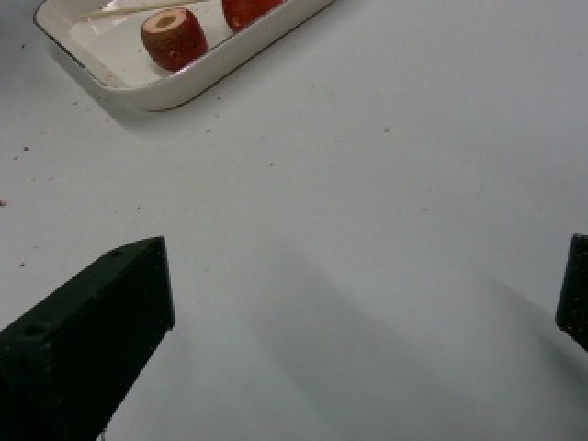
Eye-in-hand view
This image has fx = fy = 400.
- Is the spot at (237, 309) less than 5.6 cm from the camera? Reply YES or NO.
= NO
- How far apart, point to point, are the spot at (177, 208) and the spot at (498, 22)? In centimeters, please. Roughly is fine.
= 16
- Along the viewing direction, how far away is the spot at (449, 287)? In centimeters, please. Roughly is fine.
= 11
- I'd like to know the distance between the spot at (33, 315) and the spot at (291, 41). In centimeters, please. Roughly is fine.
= 18
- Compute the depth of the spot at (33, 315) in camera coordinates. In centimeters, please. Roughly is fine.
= 6
